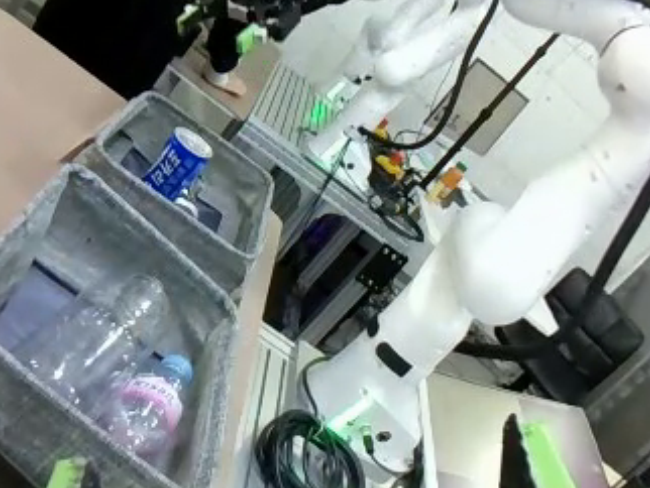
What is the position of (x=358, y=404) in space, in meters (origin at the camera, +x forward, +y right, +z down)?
(1.011, 0.048, 0.224)

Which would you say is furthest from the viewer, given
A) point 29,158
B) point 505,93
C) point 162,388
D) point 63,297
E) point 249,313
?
point 505,93

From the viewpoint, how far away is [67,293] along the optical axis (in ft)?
2.14

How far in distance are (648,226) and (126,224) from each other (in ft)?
10.88

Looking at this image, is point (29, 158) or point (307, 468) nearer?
point (29, 158)

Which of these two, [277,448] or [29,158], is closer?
[29,158]

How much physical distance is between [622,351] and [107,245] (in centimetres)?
248.5

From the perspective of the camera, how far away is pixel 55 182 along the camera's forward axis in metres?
0.58

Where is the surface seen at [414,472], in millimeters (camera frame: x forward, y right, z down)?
(1058, 138, 342)

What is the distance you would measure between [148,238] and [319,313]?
5.167 ft

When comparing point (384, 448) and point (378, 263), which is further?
point (378, 263)

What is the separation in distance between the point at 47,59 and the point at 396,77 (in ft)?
3.72

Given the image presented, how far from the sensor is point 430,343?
98.7cm

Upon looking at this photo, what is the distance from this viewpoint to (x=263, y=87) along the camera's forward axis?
7.282ft

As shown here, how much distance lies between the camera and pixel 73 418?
0.42 metres

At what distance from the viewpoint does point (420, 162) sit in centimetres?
239.6

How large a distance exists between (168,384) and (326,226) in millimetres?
1752

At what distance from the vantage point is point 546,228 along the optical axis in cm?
85.5

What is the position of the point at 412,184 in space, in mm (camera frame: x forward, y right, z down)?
(2229, 270, -182)

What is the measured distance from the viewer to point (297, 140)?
2075mm

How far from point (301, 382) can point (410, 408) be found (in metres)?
0.18

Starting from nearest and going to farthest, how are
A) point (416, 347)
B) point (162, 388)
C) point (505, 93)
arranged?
1. point (162, 388)
2. point (416, 347)
3. point (505, 93)

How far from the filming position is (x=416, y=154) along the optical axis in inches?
95.33
